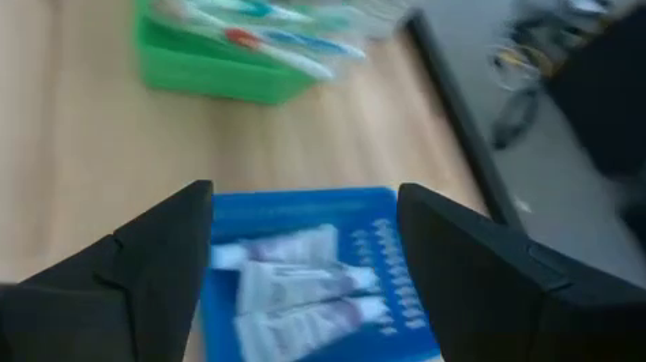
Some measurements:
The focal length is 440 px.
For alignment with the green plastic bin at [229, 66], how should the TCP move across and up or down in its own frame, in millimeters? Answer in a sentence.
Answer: It's 43mm to the left and 20mm down.
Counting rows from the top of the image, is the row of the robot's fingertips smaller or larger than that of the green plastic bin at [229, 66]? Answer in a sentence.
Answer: The row number is larger for the robot's fingertips.
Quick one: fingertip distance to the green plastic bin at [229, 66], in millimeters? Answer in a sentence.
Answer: The gap is 229mm.
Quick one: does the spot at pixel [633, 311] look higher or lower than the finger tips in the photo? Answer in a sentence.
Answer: The spot at pixel [633, 311] is lower in the photo.
